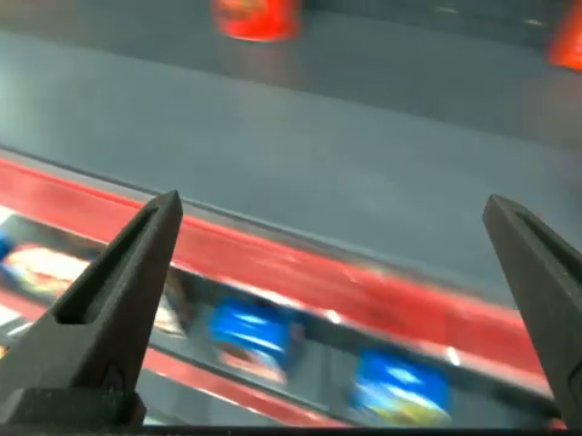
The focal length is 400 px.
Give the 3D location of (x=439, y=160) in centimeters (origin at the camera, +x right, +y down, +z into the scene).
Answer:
(10.7, -4.1, 28.0)

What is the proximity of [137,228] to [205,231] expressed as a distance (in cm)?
15.0

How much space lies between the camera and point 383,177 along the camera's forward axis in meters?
0.27

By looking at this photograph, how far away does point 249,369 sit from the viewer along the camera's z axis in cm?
53.0

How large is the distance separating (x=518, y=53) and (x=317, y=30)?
19.3cm

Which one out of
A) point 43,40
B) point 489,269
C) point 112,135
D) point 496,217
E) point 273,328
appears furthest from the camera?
point 273,328

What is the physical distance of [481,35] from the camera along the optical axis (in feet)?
1.25

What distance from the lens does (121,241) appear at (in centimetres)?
9.7

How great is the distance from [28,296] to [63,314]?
68.6 centimetres

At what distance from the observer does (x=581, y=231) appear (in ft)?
0.79

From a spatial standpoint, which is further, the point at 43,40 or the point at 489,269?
the point at 43,40

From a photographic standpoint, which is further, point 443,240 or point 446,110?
point 446,110

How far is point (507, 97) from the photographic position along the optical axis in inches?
12.75

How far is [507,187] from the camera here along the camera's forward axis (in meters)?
0.26

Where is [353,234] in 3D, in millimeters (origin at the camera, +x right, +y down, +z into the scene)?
(39, 10, 243)

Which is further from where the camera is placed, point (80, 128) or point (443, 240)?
point (80, 128)

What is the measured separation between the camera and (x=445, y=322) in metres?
0.23

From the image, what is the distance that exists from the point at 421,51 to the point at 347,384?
0.42 meters

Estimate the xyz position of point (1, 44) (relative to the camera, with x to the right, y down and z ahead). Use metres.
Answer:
(-0.270, -0.163, 0.381)

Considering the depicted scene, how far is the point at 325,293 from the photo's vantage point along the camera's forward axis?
0.24 m

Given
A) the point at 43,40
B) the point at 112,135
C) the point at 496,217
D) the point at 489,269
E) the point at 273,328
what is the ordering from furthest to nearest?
1. the point at 273,328
2. the point at 43,40
3. the point at 112,135
4. the point at 489,269
5. the point at 496,217

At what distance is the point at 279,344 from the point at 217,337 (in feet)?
0.25

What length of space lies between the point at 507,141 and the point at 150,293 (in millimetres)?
286
